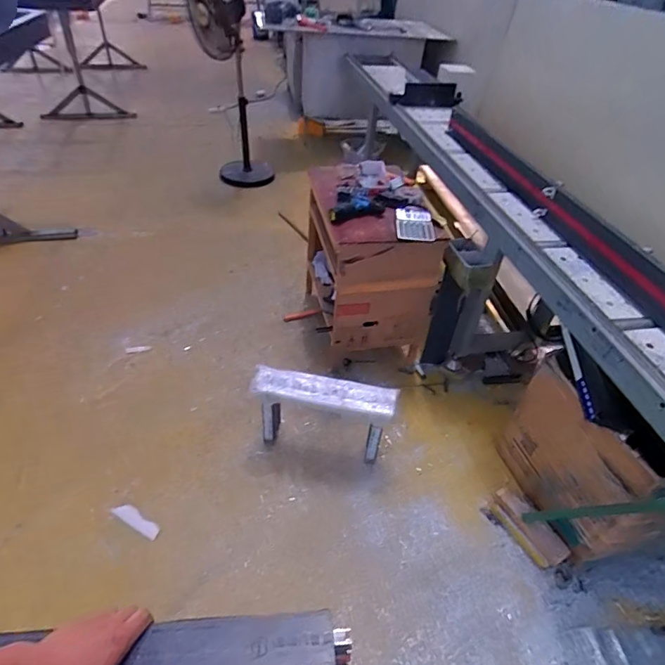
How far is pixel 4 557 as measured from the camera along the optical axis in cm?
136.1

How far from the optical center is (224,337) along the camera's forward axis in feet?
7.026

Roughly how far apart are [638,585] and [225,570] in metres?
1.310

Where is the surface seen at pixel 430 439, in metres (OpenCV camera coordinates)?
(0.392, 0.429, 1.802)

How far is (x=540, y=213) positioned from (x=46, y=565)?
77.58 inches

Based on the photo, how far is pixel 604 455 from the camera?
4.199 ft

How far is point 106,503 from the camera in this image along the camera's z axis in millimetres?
1516

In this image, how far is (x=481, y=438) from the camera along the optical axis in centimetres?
181.2

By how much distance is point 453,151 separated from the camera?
6.608 feet

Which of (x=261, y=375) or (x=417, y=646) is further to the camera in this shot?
(x=261, y=375)

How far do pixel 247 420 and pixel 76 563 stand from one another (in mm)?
712

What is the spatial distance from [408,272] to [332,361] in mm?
549

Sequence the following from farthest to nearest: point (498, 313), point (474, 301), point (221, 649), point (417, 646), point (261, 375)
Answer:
1. point (498, 313)
2. point (474, 301)
3. point (261, 375)
4. point (417, 646)
5. point (221, 649)

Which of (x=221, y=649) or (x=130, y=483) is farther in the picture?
(x=130, y=483)

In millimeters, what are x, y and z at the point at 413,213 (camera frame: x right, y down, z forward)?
(302, -443, 1677)

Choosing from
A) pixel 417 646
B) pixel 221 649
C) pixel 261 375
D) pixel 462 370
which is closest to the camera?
pixel 221 649

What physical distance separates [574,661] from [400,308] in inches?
48.66

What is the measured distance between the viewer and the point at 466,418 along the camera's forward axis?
6.204 feet

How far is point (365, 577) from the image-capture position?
1.410 m

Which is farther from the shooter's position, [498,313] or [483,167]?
[498,313]

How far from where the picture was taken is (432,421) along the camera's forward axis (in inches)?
73.83

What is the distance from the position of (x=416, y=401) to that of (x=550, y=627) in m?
0.893

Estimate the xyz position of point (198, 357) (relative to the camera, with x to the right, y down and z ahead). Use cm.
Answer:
(-60.8, 11.3, 204.6)
